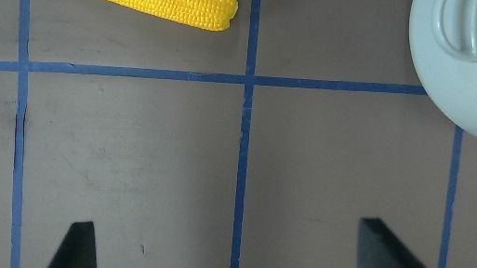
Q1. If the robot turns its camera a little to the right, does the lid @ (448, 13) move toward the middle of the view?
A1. Yes

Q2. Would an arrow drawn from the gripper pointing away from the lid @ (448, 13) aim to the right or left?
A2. Left

